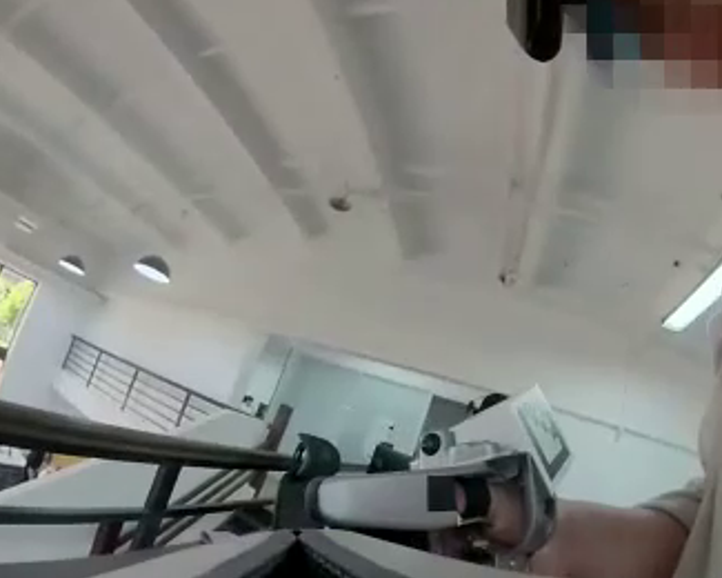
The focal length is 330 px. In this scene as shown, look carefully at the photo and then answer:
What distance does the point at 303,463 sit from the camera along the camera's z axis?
1.007m

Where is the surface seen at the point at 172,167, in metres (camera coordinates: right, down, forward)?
(-2.346, -1.675, 3.933)

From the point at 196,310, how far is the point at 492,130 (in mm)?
4703

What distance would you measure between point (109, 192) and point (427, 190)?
4.492m

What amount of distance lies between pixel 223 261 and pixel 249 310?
1.167 metres

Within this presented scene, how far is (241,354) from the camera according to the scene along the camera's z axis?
4553mm

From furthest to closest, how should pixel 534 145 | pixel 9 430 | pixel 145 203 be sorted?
pixel 145 203 → pixel 534 145 → pixel 9 430

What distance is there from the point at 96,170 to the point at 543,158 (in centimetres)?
539.0

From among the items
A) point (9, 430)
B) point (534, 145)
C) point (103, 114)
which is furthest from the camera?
point (103, 114)

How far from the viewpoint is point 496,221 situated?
3.343 m

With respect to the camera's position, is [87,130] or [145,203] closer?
[87,130]

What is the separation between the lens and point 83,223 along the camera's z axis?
5.099 meters

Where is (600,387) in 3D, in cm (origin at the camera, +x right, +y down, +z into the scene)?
(249.3, 87.9, 308.7)

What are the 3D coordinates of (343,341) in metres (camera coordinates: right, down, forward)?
(-0.211, 0.634, 4.092)

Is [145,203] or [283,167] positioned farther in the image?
[145,203]

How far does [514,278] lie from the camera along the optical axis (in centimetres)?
360.5

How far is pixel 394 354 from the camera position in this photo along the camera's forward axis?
12.597 ft

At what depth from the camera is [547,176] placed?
7.826 feet

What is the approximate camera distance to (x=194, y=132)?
3471mm

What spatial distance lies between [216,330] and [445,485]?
17.152 ft

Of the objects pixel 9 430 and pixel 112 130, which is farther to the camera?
pixel 112 130

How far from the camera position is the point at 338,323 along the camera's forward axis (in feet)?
13.846

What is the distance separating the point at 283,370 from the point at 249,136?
3720mm
